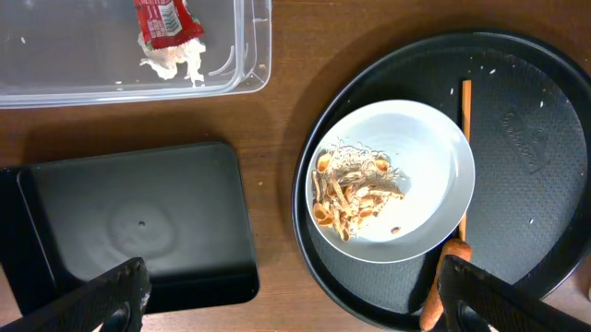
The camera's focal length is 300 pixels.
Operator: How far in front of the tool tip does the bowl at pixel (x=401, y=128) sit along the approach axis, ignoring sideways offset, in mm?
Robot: 240
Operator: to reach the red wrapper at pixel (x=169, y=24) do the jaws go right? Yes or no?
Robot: No.
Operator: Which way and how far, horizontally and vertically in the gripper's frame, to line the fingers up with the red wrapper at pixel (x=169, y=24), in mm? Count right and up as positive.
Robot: (-113, 70)
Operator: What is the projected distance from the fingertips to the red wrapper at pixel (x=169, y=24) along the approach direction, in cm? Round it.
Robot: 22
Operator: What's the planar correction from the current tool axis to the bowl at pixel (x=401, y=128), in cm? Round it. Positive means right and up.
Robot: (11, -3)
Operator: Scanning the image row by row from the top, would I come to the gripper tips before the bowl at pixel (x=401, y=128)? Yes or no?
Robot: No.
